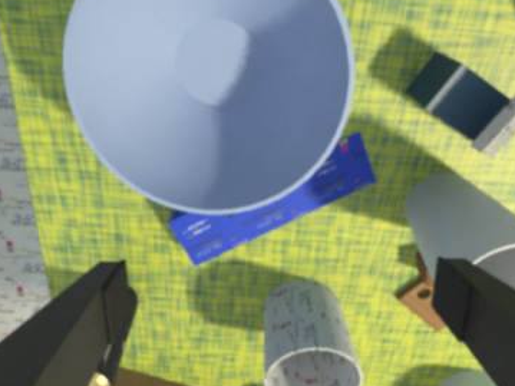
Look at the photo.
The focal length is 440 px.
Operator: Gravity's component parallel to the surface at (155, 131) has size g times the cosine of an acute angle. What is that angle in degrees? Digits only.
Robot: 36
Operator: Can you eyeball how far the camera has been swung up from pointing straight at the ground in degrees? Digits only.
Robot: 27
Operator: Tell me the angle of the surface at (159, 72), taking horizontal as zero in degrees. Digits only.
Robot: 48
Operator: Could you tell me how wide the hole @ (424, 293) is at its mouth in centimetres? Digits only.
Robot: 1.6
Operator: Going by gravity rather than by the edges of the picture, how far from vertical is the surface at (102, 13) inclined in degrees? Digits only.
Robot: 28
